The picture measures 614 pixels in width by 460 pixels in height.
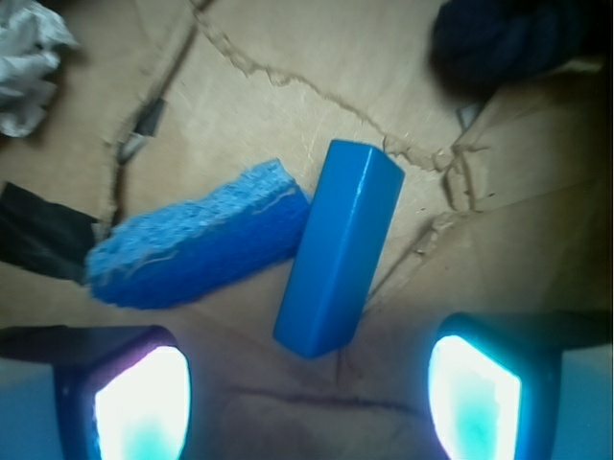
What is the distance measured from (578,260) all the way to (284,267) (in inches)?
4.20

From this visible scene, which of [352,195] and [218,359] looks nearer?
[352,195]

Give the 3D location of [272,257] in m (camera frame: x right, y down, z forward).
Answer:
(-0.006, 0.007, 0.103)

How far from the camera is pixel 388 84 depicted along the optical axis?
0.110m

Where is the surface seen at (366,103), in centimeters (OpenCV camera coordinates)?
(2.7, -4.7, 11.1)

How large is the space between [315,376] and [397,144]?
0.089m

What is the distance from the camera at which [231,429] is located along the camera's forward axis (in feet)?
0.381

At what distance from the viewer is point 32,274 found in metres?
0.112

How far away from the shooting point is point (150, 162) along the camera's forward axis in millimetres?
113

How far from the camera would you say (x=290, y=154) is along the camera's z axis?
0.113 metres

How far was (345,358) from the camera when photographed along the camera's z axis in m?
0.115

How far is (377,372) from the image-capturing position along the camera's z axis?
0.114 m

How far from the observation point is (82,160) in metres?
0.109

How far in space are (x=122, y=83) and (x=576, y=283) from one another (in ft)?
0.583

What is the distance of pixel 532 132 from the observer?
10.6 cm

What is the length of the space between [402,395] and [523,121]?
10.8 centimetres

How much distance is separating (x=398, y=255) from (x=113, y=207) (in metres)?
0.103

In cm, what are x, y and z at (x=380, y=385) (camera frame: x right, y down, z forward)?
(3.3, 5.6, 11.4)

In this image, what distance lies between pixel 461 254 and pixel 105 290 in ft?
0.388
